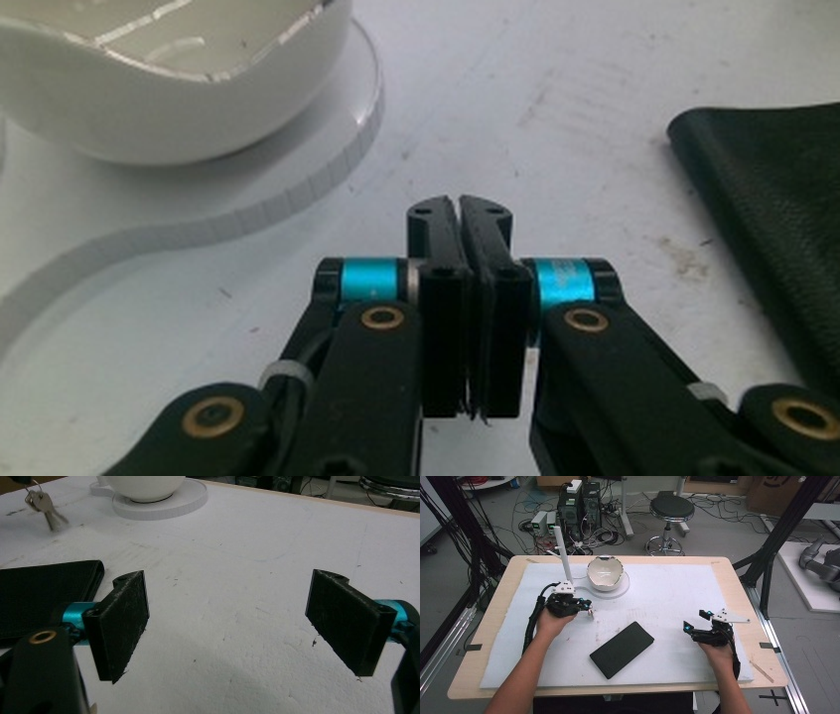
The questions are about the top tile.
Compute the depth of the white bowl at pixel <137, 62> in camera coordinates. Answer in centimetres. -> 13.5 cm.
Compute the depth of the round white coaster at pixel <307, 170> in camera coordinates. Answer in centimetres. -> 20.2 cm.
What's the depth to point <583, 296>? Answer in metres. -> 0.088 m.
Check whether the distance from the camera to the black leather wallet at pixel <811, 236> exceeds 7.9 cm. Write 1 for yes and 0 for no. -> 1
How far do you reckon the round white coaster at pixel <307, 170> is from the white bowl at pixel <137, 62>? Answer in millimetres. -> 77 mm.
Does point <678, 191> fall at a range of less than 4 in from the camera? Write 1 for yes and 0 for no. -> 0
